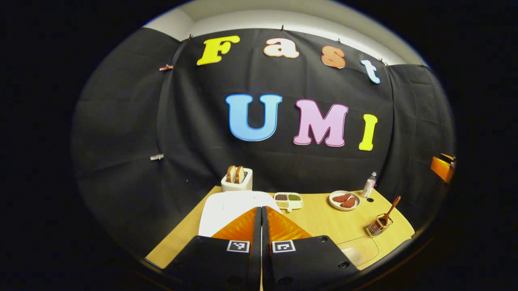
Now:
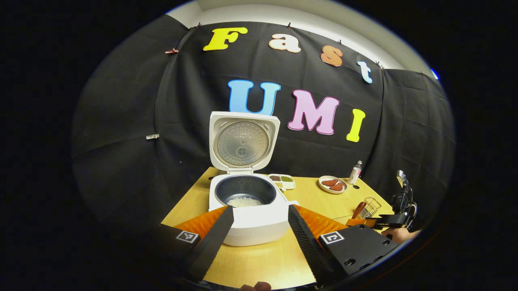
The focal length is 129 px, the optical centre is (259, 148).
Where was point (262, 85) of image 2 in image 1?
[261, 98]
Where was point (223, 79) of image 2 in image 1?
[221, 95]
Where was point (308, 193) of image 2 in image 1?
[317, 212]
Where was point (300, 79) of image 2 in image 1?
[303, 87]
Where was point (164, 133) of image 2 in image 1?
[168, 153]
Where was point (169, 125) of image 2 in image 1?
[172, 145]
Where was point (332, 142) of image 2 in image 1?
[344, 154]
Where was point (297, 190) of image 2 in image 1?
[304, 209]
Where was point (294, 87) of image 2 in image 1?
[297, 97]
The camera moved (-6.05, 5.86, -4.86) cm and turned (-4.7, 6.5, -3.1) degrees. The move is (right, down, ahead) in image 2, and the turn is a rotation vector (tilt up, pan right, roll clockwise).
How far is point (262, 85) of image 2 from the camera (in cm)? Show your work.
In image 1: (261, 98)
Lens distortion: too large to triangulate
Depth ≈ 70.0 cm
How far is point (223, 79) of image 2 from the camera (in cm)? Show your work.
In image 1: (221, 95)
Lens distortion: too large to triangulate
Depth ≈ 67.2 cm
